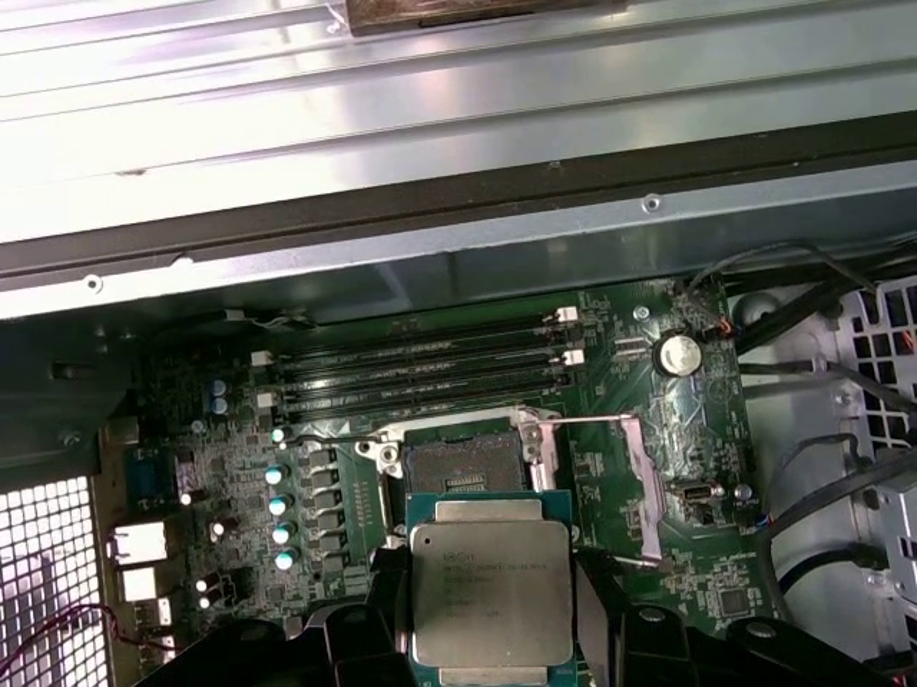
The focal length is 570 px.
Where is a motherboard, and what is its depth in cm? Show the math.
Location: (291, 442)
Opposite edges: (178, 518), (750, 449)
Size in the image = sqrt((750 - 178)^2 + (518 - 449)^2) = 576 px
Real size ≈ 28.2 cm
Depth = focal length * real size / size in the image = 570 * 28.2 / 576 = 27.9 cm
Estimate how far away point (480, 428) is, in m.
0.28
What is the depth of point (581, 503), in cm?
27.8
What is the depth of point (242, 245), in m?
0.14
